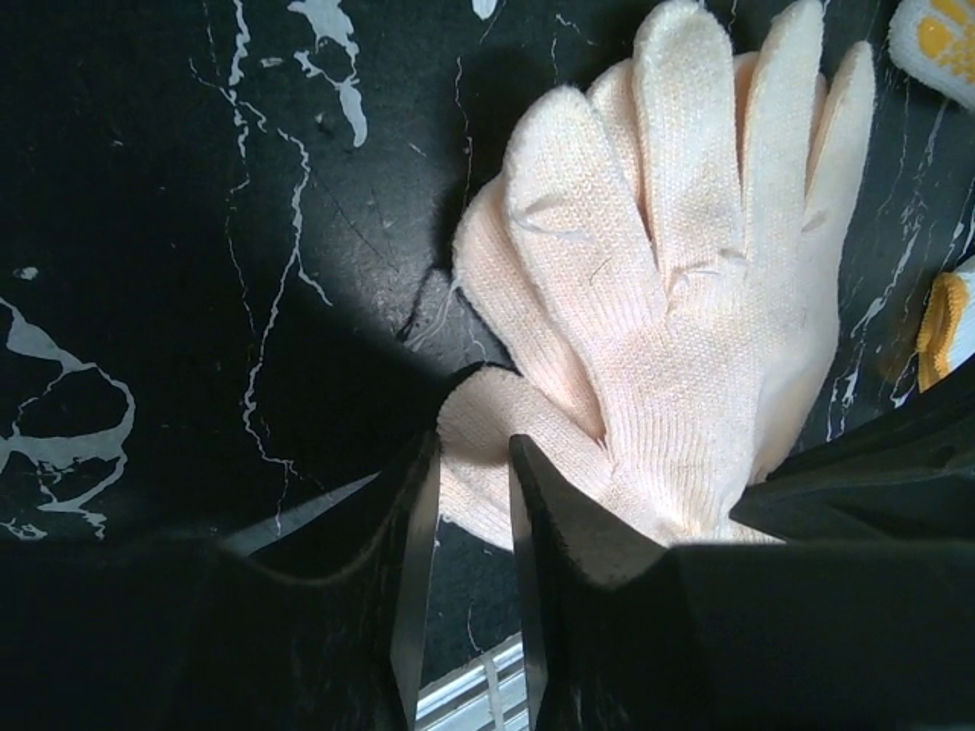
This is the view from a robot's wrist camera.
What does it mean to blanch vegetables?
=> Boil them briefly, then cool in ice water
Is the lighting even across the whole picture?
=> No, there are bright areas and dark shadows
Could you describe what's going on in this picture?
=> A pair of pale knitted gloves lies on a dark surface with white marble-like veins, with black gripper jaws reaching in from the bottom. Parts of white and yellow-orange fabric items show at the right edge, and a pale slatted or framed object peeks in at the bottom.
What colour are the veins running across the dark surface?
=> White to light grey
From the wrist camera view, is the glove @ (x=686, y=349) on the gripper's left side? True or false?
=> False
